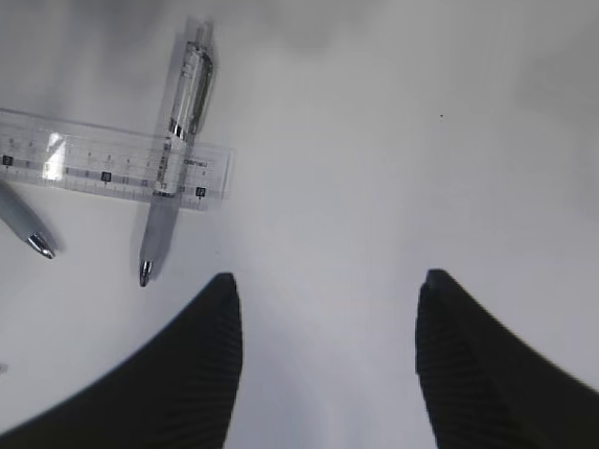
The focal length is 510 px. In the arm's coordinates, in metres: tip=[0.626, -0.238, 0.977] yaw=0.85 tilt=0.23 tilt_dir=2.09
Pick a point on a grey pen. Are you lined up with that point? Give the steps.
Grey pen: pixel (13, 211)
Going straight down, the gripper lands at: (297, 157)
Offset right in the image ≈ -0.155 m
Offset up in the image ≈ -0.025 m
Image right, in the arm's axes = (cos(yaw), sin(yaw)) = (cos(0.85), sin(0.85)) = (0.660, 0.751)
Image up, in the arm's axes = (-sin(yaw), cos(yaw)) = (-0.751, 0.660)
Move = offset right * image right + offset up * image up = -0.155 * (0.660, 0.751) + (-0.025) * (-0.751, 0.660) = (-0.084, -0.133) m
Target = tip + move = (0.626, -0.238) + (-0.084, -0.133) = (0.542, -0.371) m
Distance to move = sqrt((-0.084)^2 + (-0.133)^2) = 0.157 m
Lined up (within 0.02 m)? 0.157 >= 0.02, so no
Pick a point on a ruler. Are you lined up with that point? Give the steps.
Ruler: pixel (92, 159)
Going straight down, the gripper lands at: (297, 157)
Offset right in the image ≈ -0.112 m
Offset up in the image ≈ 0.002 m
Image right, in the arm's axes = (cos(yaw), sin(yaw)) = (cos(0.85), sin(0.85)) = (0.660, 0.751)
Image up, in the arm's axes = (-sin(yaw), cos(yaw)) = (-0.751, 0.660)
Move = offset right * image right + offset up * image up = -0.112 * (0.660, 0.751) + 0.002 * (-0.751, 0.660) = (-0.075, -0.083) m
Target = tip + move = (0.626, -0.238) + (-0.075, -0.083) = (0.551, -0.321) m
Distance to move = sqrt((-0.075)^2 + (-0.083)^2) = 0.112 m
Lined up (within 0.02 m)? 0.112 >= 0.02, so no
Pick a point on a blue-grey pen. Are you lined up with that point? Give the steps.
Blue-grey pen: pixel (197, 73)
Going straight down, the gripper lands at: (297, 157)
Offset right in the image ≈ -0.055 m
Offset up in the image ≈ 0.047 m
Image right, in the arm's axes = (cos(yaw), sin(yaw)) = (cos(0.85), sin(0.85)) = (0.660, 0.751)
Image up, in the arm's axes = (-sin(yaw), cos(yaw)) = (-0.751, 0.660)
Move = offset right * image right + offset up * image up = -0.055 * (0.660, 0.751) + 0.047 * (-0.751, 0.660) = (-0.072, -0.010) m
Target = tip + move = (0.626, -0.238) + (-0.072, -0.010) = (0.554, -0.248) m
Distance to move = sqrt((-0.072)^2 + (-0.010)^2) = 0.073 m
Lined up (within 0.02 m)? 0.073 >= 0.02, so no
